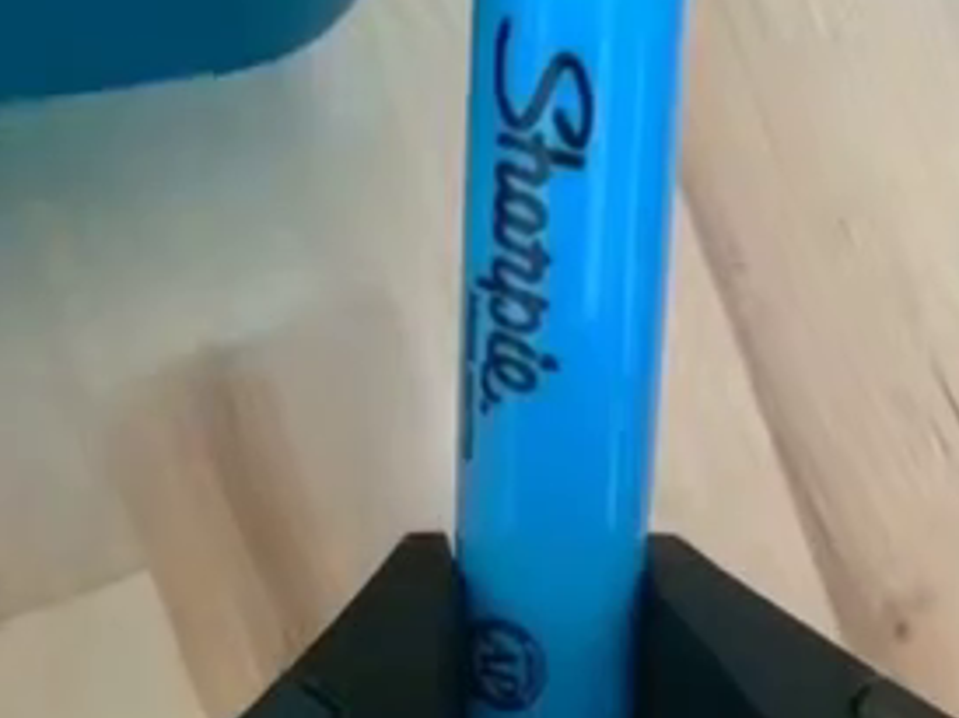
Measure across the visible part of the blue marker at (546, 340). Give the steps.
Actual size ~ 1.5 cm
Edge pixels: (462, 337), (658, 345)
Size in pixels = sqrt((658 - 462)**2 + (345 - 337)**2) = 196 px
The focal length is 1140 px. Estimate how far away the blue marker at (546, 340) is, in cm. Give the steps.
Distance from the camera = focal length * actual size / size in pixels = 1140 * 1.5 / 196 = 8.7 cm
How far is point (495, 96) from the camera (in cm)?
8.6
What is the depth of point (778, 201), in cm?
17.7
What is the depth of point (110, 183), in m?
0.16
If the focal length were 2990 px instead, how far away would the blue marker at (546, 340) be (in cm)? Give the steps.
Distance from the camera = focal length * actual size / size in pixels = 2990 * 1.5 / 196 = 22.9 cm
